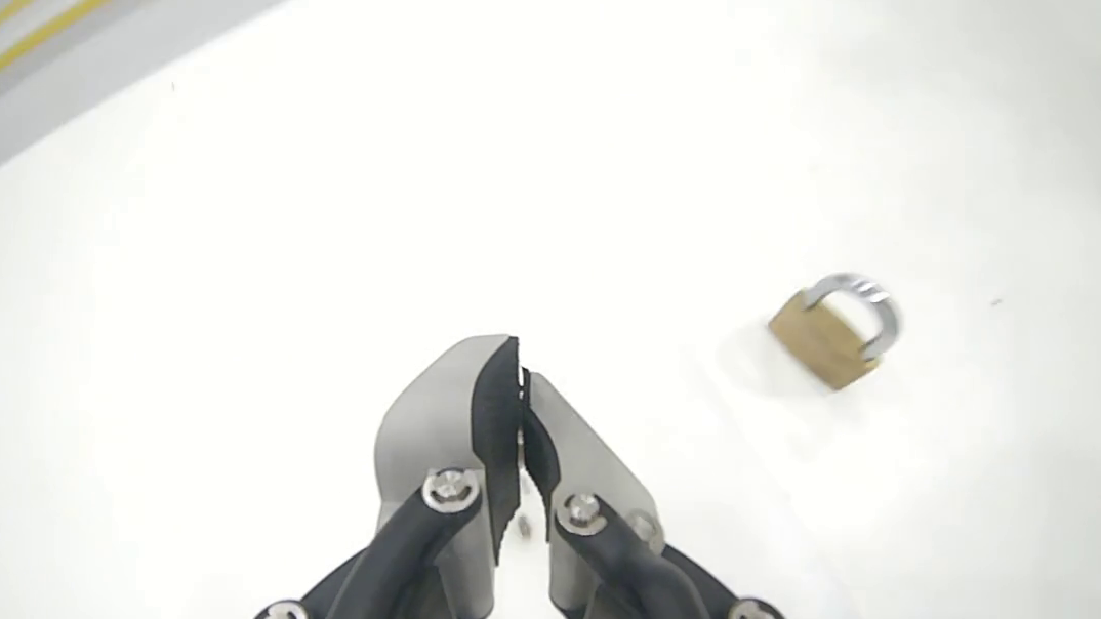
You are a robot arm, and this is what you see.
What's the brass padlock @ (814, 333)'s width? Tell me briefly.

4.0 cm wide.

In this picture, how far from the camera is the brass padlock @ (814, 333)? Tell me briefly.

I'd estimate 21.2 cm.

